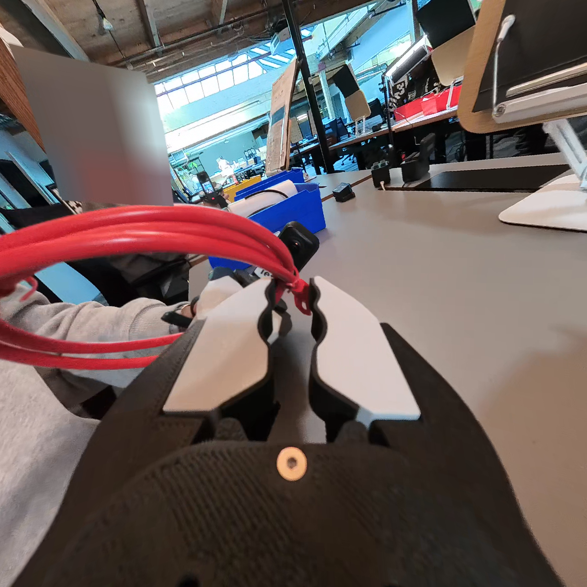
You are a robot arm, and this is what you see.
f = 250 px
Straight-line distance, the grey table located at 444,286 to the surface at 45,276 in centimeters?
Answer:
I'd say 479.4 centimetres.
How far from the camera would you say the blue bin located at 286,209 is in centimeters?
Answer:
Close to 53.5 centimetres.
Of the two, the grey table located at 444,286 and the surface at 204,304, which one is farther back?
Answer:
The grey table located at 444,286 is deeper.
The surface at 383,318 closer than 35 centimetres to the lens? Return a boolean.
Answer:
true
